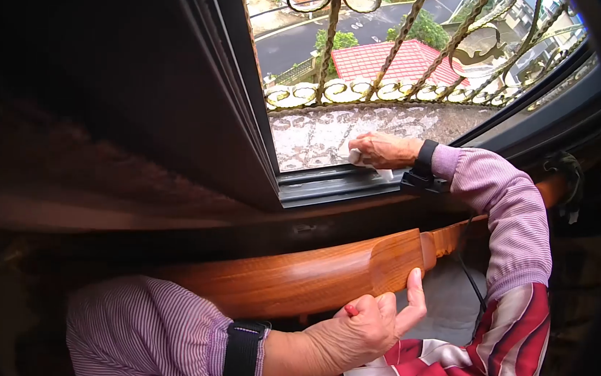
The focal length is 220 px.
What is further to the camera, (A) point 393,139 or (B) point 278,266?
(A) point 393,139

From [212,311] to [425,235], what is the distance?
0.750ft

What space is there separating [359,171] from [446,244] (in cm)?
24.9

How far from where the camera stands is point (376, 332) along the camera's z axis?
130 mm

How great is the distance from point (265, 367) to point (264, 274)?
7.7cm

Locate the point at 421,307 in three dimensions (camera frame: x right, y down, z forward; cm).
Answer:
(10.9, 10.5, 15.5)

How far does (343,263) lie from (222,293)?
0.337 feet

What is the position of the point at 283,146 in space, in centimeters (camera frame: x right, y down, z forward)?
(-3.7, -9.0, 48.1)

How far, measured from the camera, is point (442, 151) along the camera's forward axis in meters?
0.280

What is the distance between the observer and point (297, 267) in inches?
6.82

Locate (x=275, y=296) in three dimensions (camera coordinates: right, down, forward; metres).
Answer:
(-0.019, 0.086, 0.162)

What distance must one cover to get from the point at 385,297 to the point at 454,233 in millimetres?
228

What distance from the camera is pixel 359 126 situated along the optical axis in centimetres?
49.8

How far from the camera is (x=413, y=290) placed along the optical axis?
171 millimetres

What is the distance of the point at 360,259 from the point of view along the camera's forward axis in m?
0.175

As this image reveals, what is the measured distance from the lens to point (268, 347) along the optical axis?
0.129m

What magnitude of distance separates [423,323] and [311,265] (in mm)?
687

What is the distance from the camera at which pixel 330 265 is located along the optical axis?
0.173m

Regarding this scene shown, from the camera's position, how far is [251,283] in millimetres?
164
